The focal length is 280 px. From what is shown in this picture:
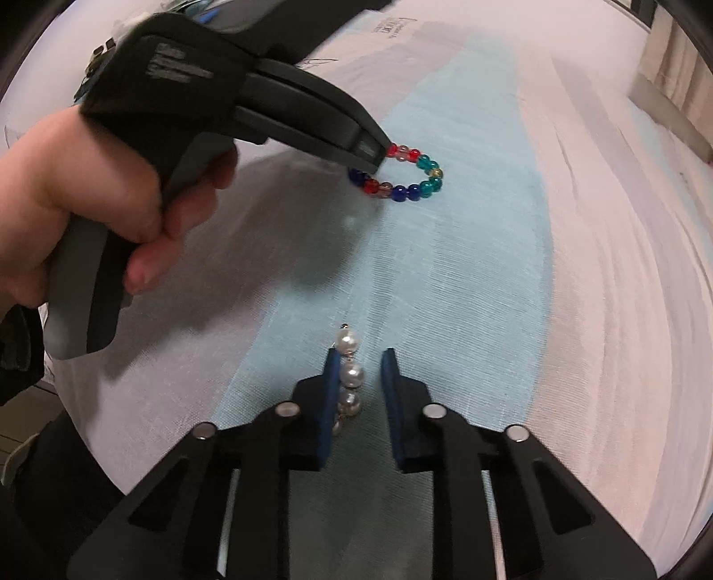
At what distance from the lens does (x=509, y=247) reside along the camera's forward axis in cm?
17.0

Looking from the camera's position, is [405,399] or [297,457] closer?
[297,457]

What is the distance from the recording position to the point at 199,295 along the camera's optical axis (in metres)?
0.155

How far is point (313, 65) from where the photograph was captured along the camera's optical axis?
1.280 ft

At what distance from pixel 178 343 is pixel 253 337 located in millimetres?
53

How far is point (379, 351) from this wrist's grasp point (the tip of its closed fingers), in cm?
1.5

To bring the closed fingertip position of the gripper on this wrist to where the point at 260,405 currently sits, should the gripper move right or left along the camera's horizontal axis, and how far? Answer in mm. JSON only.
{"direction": "left", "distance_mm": 55}

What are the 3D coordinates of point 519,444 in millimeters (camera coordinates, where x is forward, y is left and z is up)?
(60, -45, -44)

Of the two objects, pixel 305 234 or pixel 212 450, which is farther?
pixel 305 234

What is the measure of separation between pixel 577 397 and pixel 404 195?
18.0 centimetres

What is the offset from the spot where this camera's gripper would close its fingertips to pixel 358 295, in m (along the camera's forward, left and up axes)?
(0.028, 0.004, 0.033)

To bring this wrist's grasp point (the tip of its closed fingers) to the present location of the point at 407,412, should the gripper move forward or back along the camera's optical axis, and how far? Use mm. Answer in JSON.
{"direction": "back", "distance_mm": 47}

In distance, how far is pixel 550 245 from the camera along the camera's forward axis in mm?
169

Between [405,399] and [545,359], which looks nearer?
[405,399]

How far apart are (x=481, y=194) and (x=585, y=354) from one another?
142mm

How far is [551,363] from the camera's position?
0.438 ft

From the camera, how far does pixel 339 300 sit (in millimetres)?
155

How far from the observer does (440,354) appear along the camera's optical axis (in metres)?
0.141

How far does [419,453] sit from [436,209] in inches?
6.42

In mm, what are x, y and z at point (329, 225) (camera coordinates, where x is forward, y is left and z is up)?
(179, 23, 43)

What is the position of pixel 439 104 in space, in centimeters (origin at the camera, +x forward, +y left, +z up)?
(28.4, -9.8, 23.9)

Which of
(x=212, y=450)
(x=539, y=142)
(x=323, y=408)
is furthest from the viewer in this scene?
(x=539, y=142)

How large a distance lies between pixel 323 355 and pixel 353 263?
59 millimetres

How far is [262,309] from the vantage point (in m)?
0.152

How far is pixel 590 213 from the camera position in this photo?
0.190 meters

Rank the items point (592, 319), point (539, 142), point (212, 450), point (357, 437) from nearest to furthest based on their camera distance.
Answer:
point (212, 450) < point (357, 437) < point (592, 319) < point (539, 142)
